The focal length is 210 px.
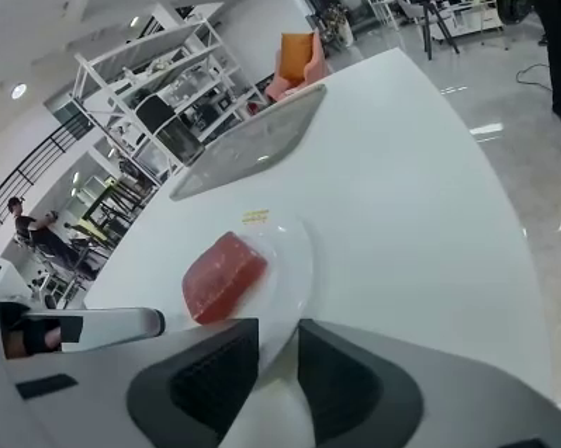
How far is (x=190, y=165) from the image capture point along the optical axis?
58.4 centimetres

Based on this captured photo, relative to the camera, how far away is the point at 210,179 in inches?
14.04

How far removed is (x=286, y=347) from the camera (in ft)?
0.402

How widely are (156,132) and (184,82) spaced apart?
215.2cm

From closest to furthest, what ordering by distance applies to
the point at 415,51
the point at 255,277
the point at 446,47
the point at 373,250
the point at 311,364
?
the point at 311,364
the point at 373,250
the point at 255,277
the point at 446,47
the point at 415,51

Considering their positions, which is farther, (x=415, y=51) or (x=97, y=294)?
(x=415, y=51)

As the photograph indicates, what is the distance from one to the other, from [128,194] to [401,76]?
196.44 inches

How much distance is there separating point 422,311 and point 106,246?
4.043 m

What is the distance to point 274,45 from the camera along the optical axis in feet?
15.416

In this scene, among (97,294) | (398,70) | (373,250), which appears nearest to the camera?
(373,250)

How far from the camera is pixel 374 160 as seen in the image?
16.4 cm

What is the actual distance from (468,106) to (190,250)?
1.909m

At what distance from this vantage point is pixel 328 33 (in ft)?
13.840

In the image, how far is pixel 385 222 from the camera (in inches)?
4.89

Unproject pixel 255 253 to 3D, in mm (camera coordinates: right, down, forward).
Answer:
(-17, 20, 141)

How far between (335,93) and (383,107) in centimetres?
13.8

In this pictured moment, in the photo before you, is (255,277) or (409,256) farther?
(255,277)

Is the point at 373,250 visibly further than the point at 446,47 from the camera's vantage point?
No

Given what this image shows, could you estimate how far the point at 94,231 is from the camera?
233.9cm

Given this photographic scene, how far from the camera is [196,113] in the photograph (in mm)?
2434

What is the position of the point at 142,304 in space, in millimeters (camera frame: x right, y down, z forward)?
(-176, 105, 238)

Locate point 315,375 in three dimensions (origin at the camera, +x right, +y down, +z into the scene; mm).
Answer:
(16, 72, 88)

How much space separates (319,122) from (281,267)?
0.216 m
